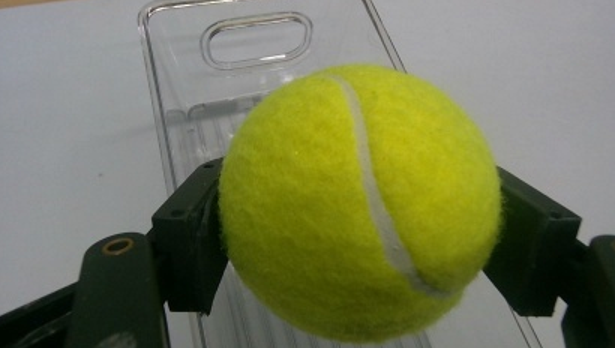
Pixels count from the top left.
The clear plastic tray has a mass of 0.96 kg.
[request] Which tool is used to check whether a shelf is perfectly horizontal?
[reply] A spirit level
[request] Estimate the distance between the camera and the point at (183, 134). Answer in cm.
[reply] About 19.6 centimetres.
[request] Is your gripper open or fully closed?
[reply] Open, not fully closed
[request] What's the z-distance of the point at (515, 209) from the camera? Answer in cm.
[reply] About 7.8 centimetres.
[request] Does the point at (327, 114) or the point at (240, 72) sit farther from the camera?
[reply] The point at (240, 72).
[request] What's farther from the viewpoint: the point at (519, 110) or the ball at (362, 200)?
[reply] The point at (519, 110).
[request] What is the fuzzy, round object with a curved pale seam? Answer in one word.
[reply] Ball
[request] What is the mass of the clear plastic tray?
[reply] The clear plastic tray has a mass of 0.96 kg.
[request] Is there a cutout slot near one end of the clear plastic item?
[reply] Yes, the clear plastic item has a rounded slot near its end.
